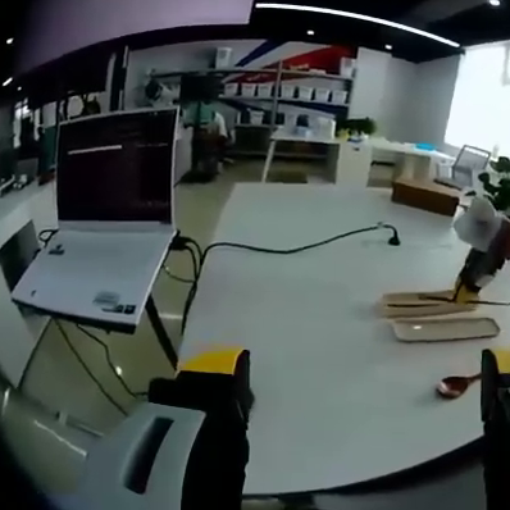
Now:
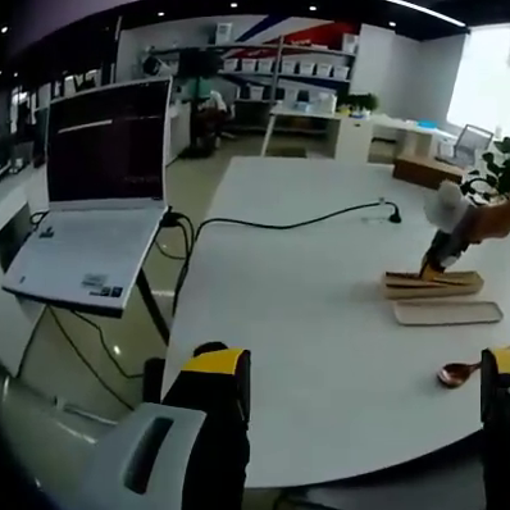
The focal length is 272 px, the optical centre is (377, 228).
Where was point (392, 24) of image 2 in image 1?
[388, 47]
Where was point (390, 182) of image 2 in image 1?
[389, 206]
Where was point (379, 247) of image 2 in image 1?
[380, 269]
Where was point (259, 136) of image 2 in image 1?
[259, 161]
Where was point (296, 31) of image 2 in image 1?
[295, 55]
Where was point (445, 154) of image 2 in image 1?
[443, 176]
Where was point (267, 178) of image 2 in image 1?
[269, 204]
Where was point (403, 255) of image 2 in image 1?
[402, 277]
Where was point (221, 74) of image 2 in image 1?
[221, 99]
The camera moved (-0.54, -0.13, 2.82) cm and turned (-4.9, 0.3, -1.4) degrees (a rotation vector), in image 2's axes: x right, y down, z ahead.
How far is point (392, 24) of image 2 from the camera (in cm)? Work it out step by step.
Same point in image 1: (388, 47)
Lens distortion: too large to triangulate
Depth by eye ≈ 484.6 cm
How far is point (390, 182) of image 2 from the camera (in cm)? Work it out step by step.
Same point in image 1: (389, 206)
Lens distortion: small
Without the rotation = (389, 206) rotated by (4.9, -0.3, 1.4) degrees = (389, 183)
Disparity in x = 389 - 390 = -1 px, too small to triangulate
Depth by eye ≈ 111.4 cm
